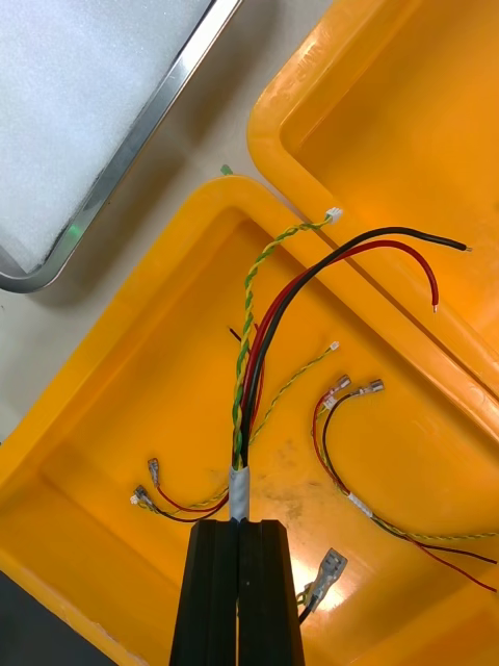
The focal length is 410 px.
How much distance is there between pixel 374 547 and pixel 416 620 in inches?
2.90

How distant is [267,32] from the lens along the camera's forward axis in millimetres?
233

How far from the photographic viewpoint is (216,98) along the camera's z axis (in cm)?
24.6

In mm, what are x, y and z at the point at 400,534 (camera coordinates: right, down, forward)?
(117, 148, 298)

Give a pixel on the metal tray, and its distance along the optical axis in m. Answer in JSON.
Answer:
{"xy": [146, 136], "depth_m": 0.226}

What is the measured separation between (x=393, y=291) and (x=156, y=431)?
0.199 metres

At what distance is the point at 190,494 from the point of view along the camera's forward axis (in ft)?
1.040

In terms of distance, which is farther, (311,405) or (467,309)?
(311,405)

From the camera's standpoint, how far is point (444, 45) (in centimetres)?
22.1

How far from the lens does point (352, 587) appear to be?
0.318 metres

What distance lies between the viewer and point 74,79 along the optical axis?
25.1cm

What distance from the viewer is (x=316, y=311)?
26.7 cm

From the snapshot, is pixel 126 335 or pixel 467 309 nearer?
pixel 126 335

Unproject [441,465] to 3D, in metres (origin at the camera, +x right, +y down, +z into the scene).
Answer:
(0.139, 0.092, 0.282)

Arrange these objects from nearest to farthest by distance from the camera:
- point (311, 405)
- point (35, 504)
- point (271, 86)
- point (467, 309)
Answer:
point (271, 86) < point (467, 309) < point (311, 405) < point (35, 504)

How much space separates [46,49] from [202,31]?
107mm

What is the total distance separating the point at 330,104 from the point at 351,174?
4.1 centimetres

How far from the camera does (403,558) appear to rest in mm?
304
